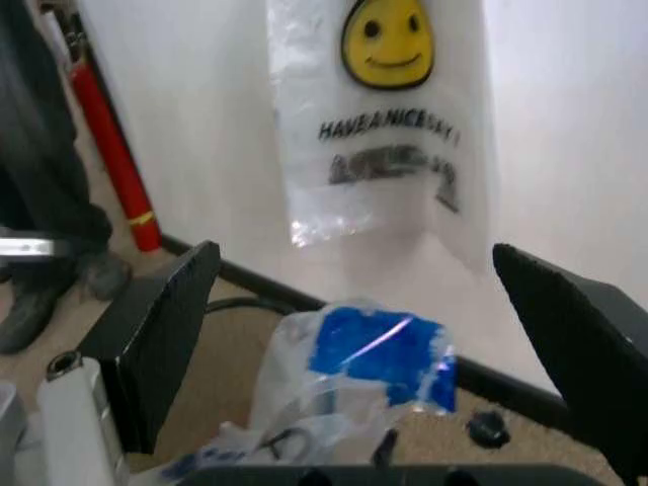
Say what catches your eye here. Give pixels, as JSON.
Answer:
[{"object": "garbage bag", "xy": [350, 389]}]

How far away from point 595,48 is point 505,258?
0.290 m

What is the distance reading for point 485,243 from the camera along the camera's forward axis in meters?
0.347

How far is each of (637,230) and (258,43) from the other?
50.5 centimetres

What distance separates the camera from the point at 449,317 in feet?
1.657

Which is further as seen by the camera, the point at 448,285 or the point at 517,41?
the point at 448,285

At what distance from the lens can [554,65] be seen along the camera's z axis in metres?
0.313

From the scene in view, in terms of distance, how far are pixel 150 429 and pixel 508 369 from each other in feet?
1.725

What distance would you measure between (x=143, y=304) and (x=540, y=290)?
112 mm

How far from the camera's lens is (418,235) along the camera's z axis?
1.552 feet

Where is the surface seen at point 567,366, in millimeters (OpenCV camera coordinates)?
(69, 25, 89)

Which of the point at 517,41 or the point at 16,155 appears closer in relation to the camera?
the point at 517,41

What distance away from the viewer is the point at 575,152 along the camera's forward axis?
33.3 centimetres

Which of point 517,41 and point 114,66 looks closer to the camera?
point 517,41

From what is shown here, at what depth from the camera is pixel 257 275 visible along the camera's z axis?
77.5 cm

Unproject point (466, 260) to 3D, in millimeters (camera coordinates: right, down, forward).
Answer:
(173, 12, 384)

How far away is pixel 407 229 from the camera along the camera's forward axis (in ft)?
1.553

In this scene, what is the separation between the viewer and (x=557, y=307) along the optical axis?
0.302 feet
